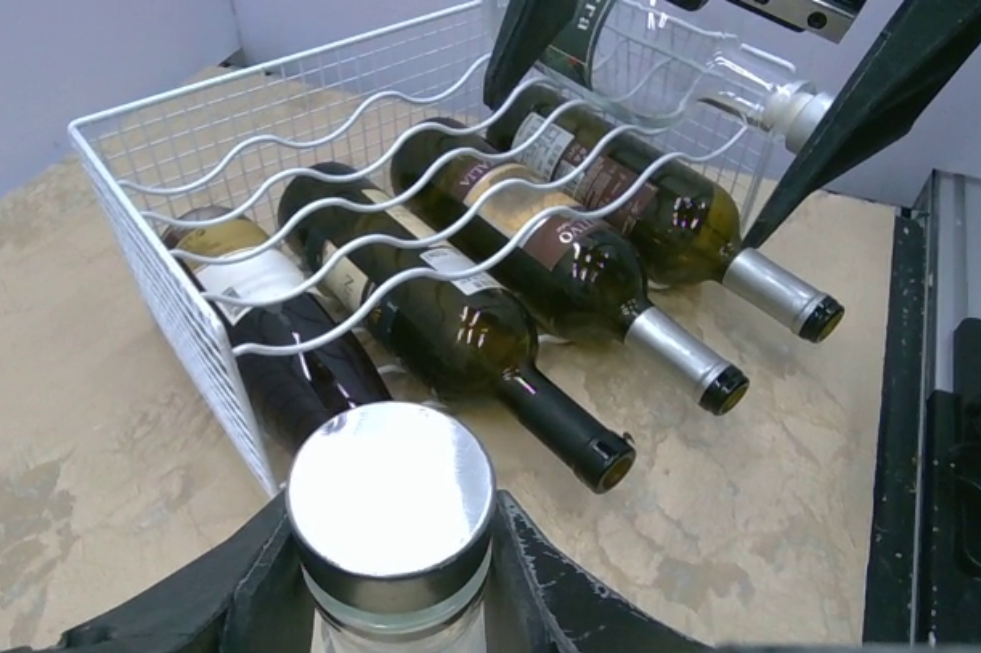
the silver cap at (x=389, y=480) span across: 3.1 cm.
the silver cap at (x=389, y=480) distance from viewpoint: 10.9 cm.
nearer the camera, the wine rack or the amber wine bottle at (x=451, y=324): The amber wine bottle.
